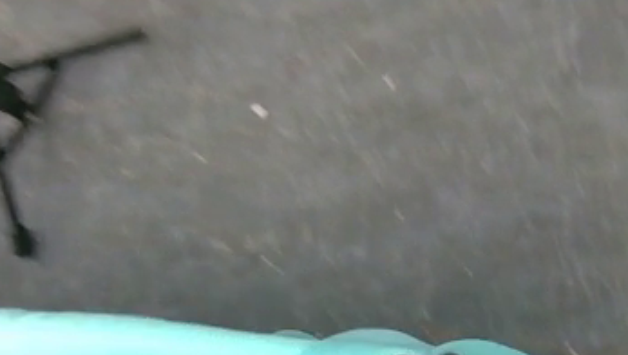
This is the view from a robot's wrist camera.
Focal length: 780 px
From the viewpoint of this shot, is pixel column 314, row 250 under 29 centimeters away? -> No.
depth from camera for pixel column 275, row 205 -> 55.6 centimeters.
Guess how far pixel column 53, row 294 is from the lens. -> 60.2 centimeters.
